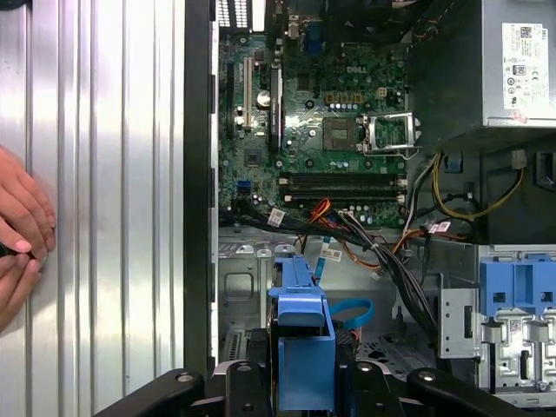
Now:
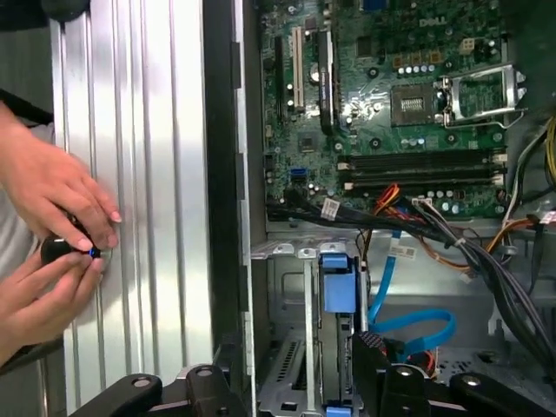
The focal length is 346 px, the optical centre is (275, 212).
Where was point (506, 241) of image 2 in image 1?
[405, 246]
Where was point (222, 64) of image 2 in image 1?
[200, 92]
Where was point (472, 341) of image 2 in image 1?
[378, 326]
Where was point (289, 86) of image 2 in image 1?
[239, 108]
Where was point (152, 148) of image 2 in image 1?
[98, 149]
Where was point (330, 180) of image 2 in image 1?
[271, 192]
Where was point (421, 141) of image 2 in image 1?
[346, 164]
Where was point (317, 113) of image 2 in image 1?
[262, 133]
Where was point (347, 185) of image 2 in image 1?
[286, 197]
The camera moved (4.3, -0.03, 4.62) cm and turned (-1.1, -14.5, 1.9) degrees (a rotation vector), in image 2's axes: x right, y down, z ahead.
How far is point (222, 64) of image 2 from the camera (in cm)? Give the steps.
Match in image 1: (200, 92)
Lens distortion: small
With the camera's turn undone = (200, 92) rotated by (1.1, 14.5, -1.9) degrees = (285, 88)
Parallax in x = 285 - 222 = 63 px
Pixels from centre = 285 - 275 = 10 px
Depth = (focal length * move right - pixels from centre * move ahead) / parallax = (346 * 4.3 - 10 * 4.62) / 63 = (1487.8 - 46.2) / 63 = 1441.6 / 63 = 22.9 cm
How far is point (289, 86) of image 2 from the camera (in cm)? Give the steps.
Match in image 1: (239, 108)
Lens distortion: small
With the camera's turn undone = (239, 108) rotated by (1.1, 14.5, -1.9) degrees = (324, 100)
Parallax in x = 324 - 289 = 35 px
Pixels from centre = 324 - 275 = 49 px
Depth = (focal length * move right - pixels from centre * move ahead) / parallax = (346 * 4.3 - 49 * 4.62) / 35 = (1487.8 - 226.38) / 35 = 1261.42 / 35 = 36.0 cm
